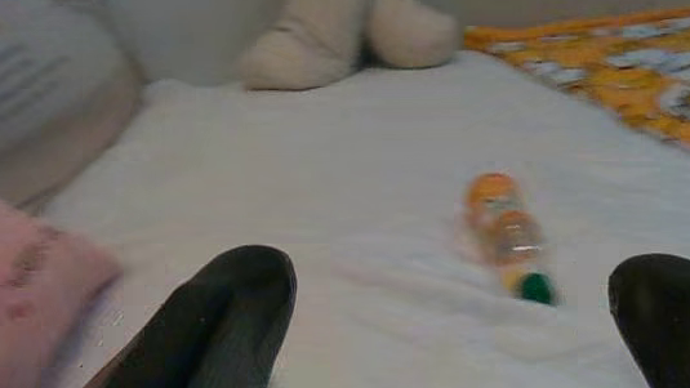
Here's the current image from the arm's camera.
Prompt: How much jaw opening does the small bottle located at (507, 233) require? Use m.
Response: approximately 0.063 m

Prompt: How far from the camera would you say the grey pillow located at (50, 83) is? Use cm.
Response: approximately 77.2 cm

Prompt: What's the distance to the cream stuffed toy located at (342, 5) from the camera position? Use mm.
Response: approximately 1086 mm

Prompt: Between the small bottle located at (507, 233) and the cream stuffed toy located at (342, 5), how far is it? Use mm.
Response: approximately 787 mm

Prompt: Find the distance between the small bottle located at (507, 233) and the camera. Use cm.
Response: approximately 49.6 cm

